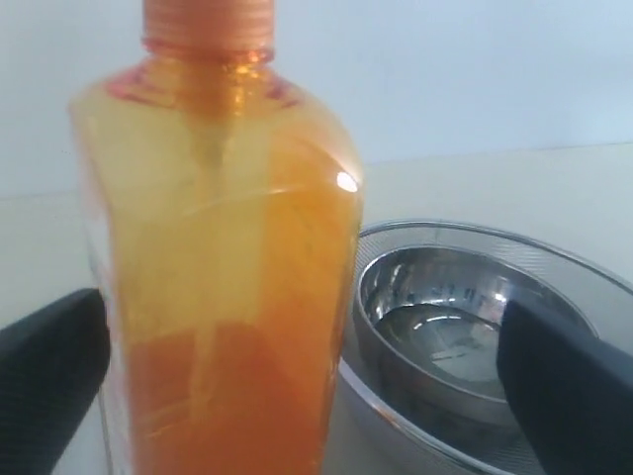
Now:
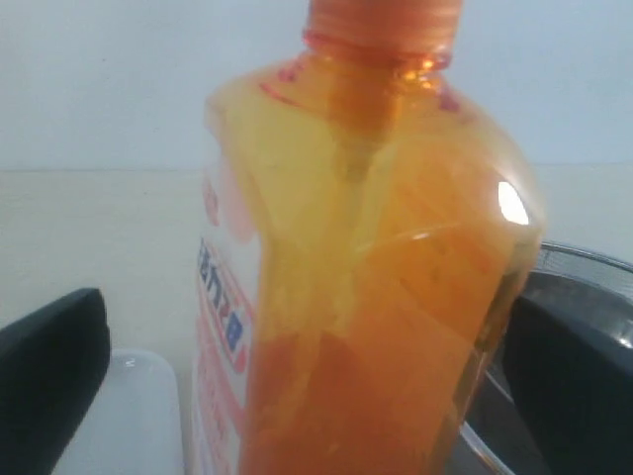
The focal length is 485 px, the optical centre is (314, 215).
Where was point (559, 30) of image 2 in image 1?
[437, 32]
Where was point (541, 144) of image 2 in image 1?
[437, 138]
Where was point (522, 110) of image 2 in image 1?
[416, 107]
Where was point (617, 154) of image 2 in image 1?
[505, 140]
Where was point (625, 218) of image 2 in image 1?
[513, 195]
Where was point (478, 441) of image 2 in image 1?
[372, 396]
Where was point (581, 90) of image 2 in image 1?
[464, 85]
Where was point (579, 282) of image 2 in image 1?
[462, 252]
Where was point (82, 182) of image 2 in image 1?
out of view
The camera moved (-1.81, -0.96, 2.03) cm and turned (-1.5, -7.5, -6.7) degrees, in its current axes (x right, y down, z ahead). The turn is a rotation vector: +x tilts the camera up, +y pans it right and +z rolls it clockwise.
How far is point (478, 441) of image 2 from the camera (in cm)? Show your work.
In image 1: (372, 396)
Lens distortion: small
Without the rotation = (372, 396) rotated by (1.5, 7.5, 6.7) degrees = (415, 395)
Disparity in x = 415 − 478 = -63 px
Pixels from centre = 415 − 314 = 101 px
Depth = (focal length × move right − pixels from centre × move ahead) ÷ disparity = (485 × (-1.81) − 101 × 2.03) ÷ (-63) = (-877.85 − 205.03) ÷ (-63) = -1082.88 ÷ (-63) = 17.2 cm
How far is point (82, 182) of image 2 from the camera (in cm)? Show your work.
In image 1: out of view, so can't triangulate
Depth by eye ≈ 48.0 cm
